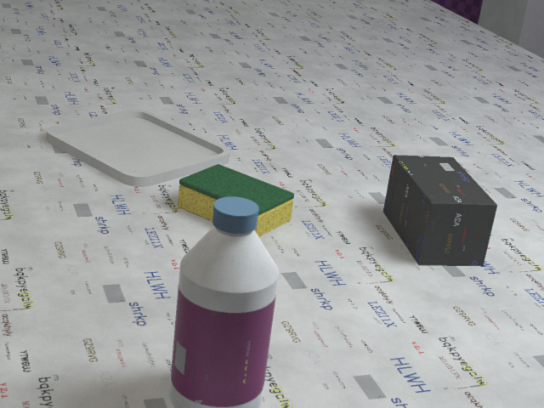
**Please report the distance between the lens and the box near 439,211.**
Roughly 895mm.

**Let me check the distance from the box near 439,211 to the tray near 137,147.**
Roughly 386mm.

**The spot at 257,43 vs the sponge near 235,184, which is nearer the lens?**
The sponge near 235,184.

